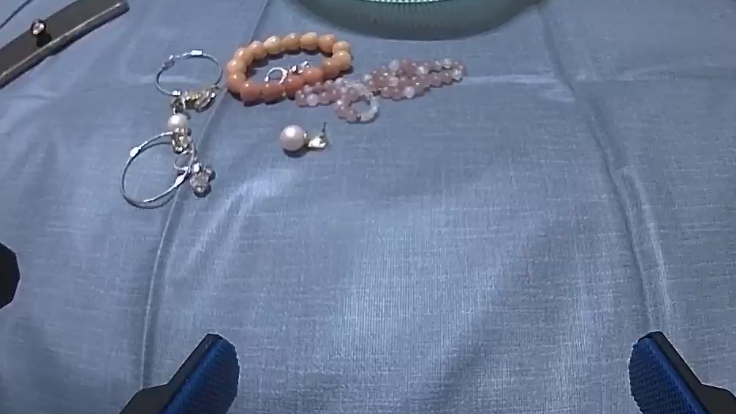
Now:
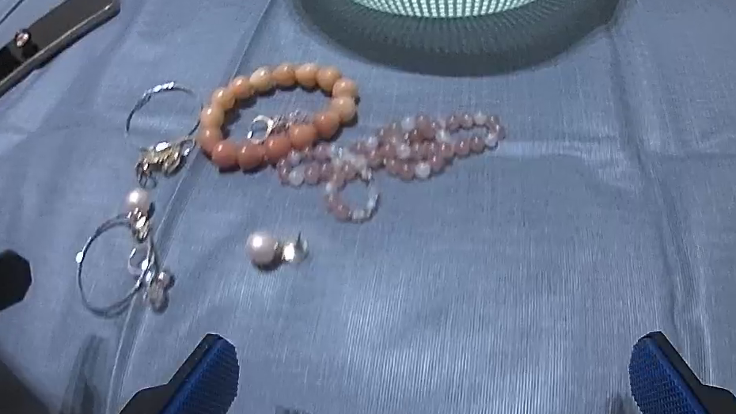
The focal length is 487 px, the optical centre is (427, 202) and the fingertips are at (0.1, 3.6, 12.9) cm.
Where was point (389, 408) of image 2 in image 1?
[404, 232]
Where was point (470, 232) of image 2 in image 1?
[449, 125]
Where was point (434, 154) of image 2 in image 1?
[417, 82]
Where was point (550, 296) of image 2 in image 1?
[514, 158]
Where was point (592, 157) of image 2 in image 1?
[533, 82]
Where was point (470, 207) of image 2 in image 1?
[447, 112]
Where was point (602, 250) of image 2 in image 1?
[548, 133]
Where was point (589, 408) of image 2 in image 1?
[557, 224]
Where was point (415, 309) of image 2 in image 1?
[415, 170]
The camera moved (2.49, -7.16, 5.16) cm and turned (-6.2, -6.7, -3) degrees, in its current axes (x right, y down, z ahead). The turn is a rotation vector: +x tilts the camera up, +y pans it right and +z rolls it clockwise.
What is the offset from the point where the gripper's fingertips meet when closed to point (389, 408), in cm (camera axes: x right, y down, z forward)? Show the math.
Match in image 1: (404, 232)
Lens distortion: small
With the camera's turn undone = (404, 232) rotated by (6.2, 6.7, 3) degrees = (461, 179)
Shift in y = 179 - 408 = -229 px
Pixels from centre = 179 - 202 = -23 px
Depth = (focal length × move down - pixels from centre × move ahead) / shift = (487 × (-7.16) - (-23) × 5.16) / (-229) = (-3486.92 - (-118.68)) / (-229) = -3368.24 / (-229) = 14.7 cm
Right of the camera ≈ -1.2 cm
Down from the camera ≈ 6.6 cm
From the fingertips = (right, down, depth) - fingertips = (-1.2, 6.6, 14.7) - (0.1, 3.6, 12.9) = (-1.3, 3.0, 1.8) cm
Would closing now pinch that exact spot? no
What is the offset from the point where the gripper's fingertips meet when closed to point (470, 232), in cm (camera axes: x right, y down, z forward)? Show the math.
Match in image 1: (449, 125)
Lens distortion: small
With the camera's turn undone = (449, 125) rotated by (6.2, 6.7, 3) degrees = (513, 71)
Shift in y = 71 - 232 = -161 px
Pixels from centre = 71 - 202 = -131 px
Depth = (focal length × move down - pixels from centre × move ahead) / shift = (487 × (-7.16) - (-131) × 5.16) / (-161) = (-3486.92 - (-675.96)) / (-161) = -2810.96 / (-161) = 17.5 cm
Right of the camera = (x - centre x) × depth / focal length = (470 - 427) × 17.5 / 487 = 1.5 cm
Down from the camera = (y - centre y) × depth / focal length = (232 - 202) × 17.5 / 487 = 1.1 cm
From the fingertips = (right, down, depth) - fingertips = (1.5, 1.1, 17.5) - (0.1, 3.6, 12.9) = (1.4, -2.5, 4.6) cm
Would closing now pinch that exact spot? no
